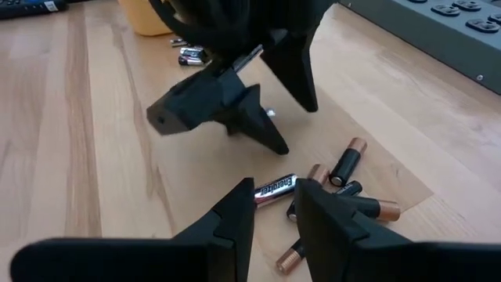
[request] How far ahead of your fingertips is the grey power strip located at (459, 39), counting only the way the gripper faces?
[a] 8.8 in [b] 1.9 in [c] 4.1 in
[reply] [a] 8.8 in
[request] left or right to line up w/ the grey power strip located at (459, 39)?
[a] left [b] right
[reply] [b] right
